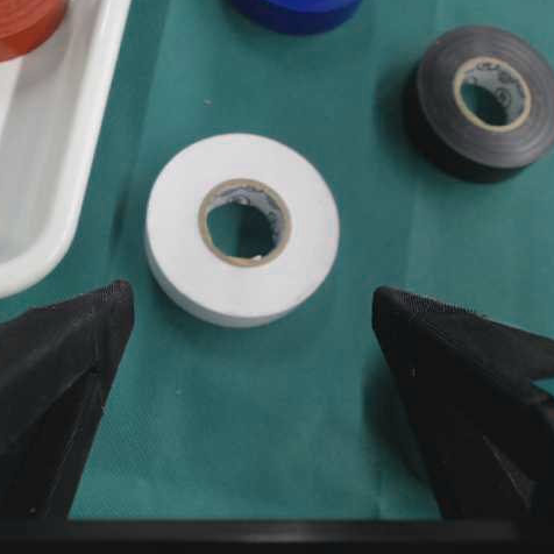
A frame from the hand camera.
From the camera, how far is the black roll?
311 millimeters
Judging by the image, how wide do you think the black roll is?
66 millimeters
